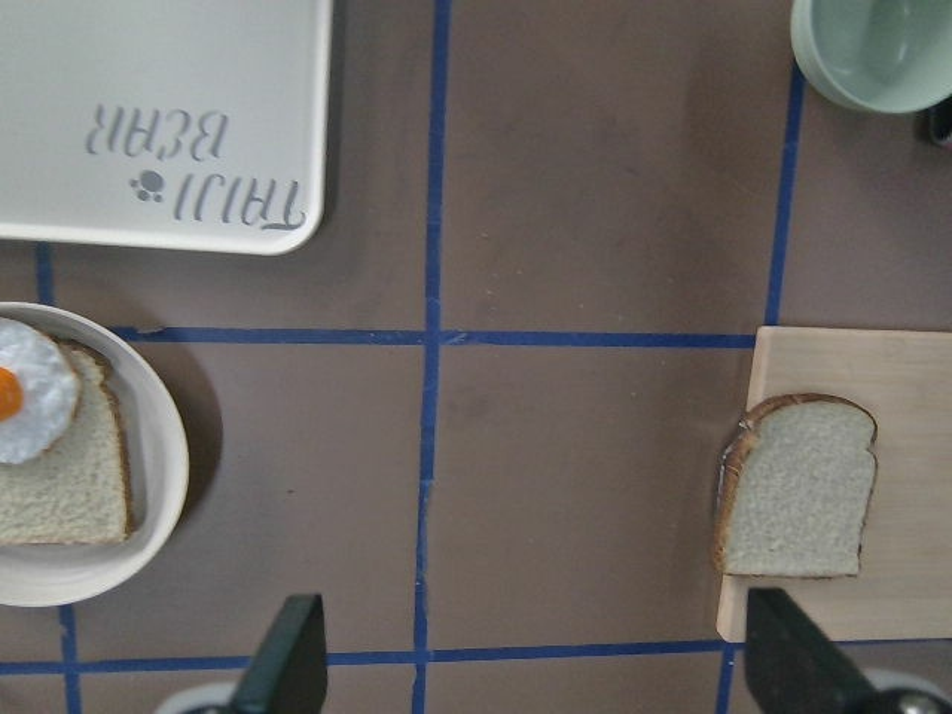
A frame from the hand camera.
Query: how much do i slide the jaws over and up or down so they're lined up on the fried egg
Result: 11.0 in left, 0.6 in up
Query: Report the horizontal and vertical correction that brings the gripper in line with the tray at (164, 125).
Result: 8.0 in left, 6.6 in up
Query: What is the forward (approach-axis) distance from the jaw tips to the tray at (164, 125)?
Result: approximately 11.0 in
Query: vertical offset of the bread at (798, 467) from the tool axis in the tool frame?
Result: 2.2 in down
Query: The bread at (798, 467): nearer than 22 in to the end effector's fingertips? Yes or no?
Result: yes
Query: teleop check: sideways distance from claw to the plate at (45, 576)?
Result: 11.8 in left
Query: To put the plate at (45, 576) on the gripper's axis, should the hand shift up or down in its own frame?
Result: down
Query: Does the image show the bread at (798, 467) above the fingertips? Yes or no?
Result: yes
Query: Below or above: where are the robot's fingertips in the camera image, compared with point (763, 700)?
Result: above
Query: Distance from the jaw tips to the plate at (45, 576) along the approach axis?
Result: approximately 11.1 in
